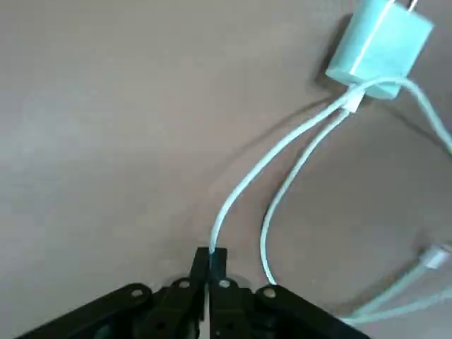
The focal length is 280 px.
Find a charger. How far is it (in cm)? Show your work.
Pixel: (385, 37)
Edge pixels: (346, 30), (412, 64)
Size in the image = √((412 − 346)² + (64 − 30)²) = 74 px
Real size ≈ 4.6 cm
Depth = focal length × real size ÷ size in the image = 280 × 4.6 ÷ 74 = 17.4 cm
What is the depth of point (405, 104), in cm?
19.3
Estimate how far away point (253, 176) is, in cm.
20.3
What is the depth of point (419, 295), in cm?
23.6
